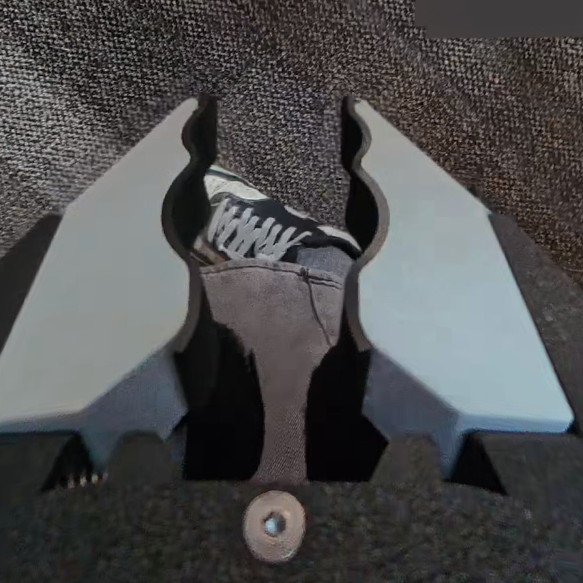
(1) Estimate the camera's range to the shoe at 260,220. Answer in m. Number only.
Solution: 0.352
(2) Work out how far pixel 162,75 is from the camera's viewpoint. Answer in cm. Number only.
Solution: 56.0
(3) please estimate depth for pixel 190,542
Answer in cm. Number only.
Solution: 5.6
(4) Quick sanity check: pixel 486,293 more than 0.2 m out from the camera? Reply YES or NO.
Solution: NO.
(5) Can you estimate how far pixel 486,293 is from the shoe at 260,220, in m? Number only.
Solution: 0.278
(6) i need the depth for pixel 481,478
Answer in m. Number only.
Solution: 0.070
